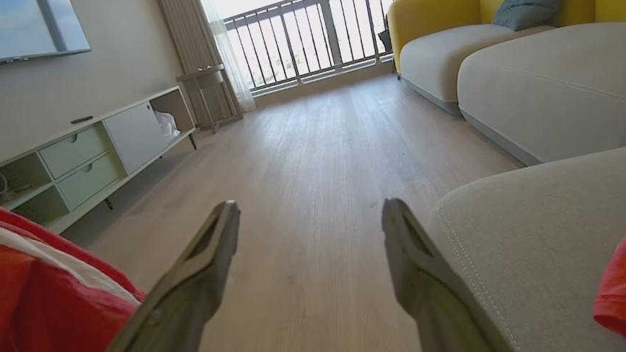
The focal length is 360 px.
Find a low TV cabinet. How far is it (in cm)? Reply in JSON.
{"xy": [84, 159], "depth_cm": 157.9}
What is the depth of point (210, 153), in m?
2.42
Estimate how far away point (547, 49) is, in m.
1.05
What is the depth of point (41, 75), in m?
1.82
